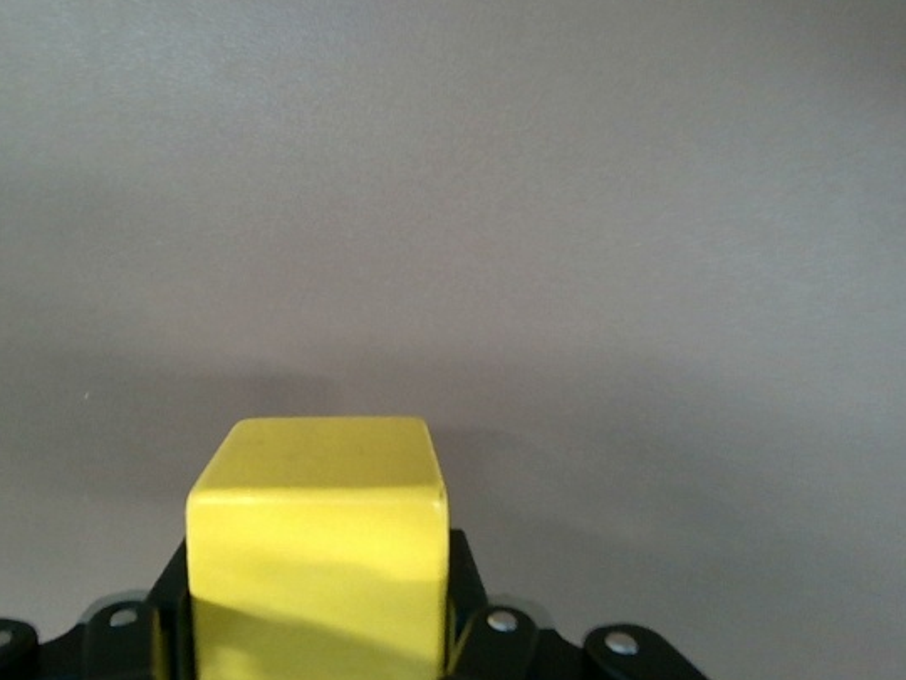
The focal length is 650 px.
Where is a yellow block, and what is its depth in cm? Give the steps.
Pixel: (321, 514)
Opposite edges: (190, 570), (445, 570)
Size in pixels = 445 - 190 = 255 px
Actual size ≈ 4.8 cm
Distance = focal length * actual size / size in pixels = 650 * 4.8 / 255 = 12.2 cm
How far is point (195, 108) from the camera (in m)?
0.20
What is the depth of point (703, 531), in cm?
22.0
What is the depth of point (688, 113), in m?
0.20
